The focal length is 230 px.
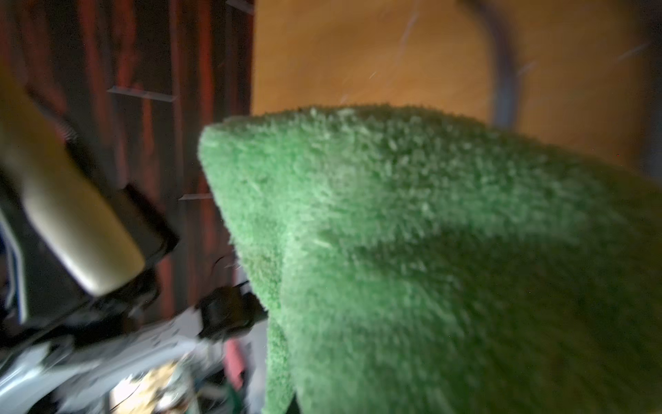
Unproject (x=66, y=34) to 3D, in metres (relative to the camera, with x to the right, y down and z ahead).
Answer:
(-0.497, -0.293, 0.428)

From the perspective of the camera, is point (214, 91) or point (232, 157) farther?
point (214, 91)

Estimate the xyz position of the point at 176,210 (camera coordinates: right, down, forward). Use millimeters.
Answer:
(-434, 14, 635)

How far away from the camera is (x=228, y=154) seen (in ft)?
0.203

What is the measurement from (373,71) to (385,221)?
26.1 centimetres

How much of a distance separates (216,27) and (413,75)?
56.6 cm

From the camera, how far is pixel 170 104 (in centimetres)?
55.3

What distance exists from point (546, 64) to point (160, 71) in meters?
0.678

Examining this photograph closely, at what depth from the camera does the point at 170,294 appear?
699 mm

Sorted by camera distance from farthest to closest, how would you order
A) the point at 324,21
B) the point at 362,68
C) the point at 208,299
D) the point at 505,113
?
the point at 208,299, the point at 324,21, the point at 362,68, the point at 505,113

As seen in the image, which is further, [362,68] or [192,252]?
[192,252]

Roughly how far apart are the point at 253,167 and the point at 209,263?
0.803 meters

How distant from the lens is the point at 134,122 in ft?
1.719

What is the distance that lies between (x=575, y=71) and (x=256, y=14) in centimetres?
58.9

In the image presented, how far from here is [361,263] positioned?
0.051 m

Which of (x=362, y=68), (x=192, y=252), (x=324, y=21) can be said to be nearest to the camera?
(x=362, y=68)

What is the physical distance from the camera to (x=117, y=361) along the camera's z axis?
33.7cm

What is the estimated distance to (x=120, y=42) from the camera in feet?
1.545

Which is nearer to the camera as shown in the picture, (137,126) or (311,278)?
(311,278)

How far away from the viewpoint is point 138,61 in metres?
0.496

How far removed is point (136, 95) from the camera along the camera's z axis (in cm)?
51.2

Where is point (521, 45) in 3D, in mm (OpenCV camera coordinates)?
(129, -103, 160)

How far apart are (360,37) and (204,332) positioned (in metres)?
0.468
